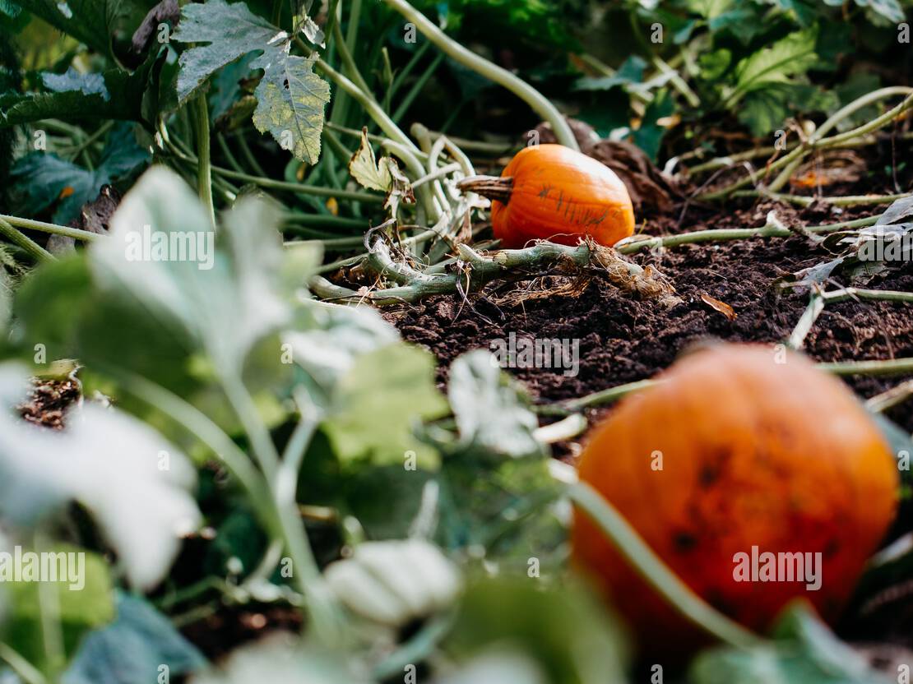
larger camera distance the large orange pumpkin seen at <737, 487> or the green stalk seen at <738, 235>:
The green stalk.
